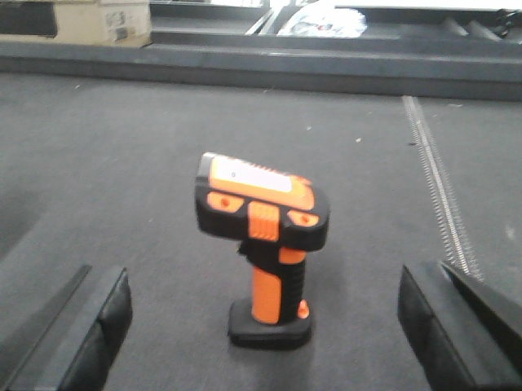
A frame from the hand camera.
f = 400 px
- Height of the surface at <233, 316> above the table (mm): 23
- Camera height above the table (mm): 338
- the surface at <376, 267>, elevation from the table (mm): 0
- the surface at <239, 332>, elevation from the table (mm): 23
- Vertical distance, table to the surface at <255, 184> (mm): 174
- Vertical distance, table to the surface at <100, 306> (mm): 262
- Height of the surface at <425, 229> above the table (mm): 0
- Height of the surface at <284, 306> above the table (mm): 53
